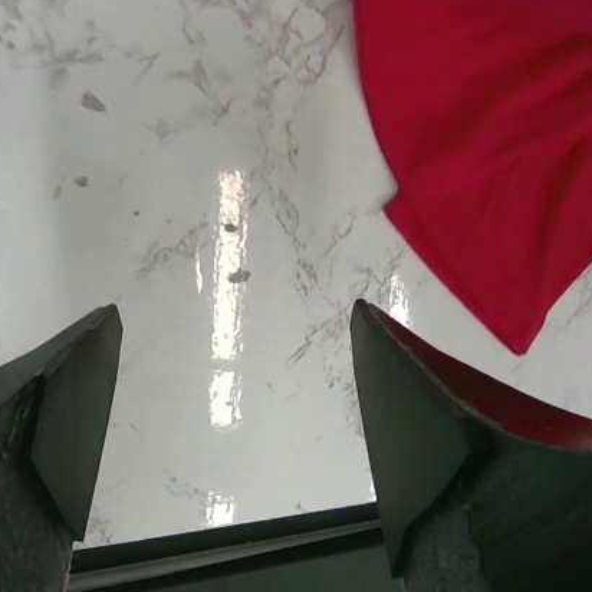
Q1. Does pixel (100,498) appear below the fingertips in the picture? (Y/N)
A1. Y

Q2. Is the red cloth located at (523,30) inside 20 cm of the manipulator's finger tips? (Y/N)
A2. N

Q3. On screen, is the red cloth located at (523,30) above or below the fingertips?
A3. above

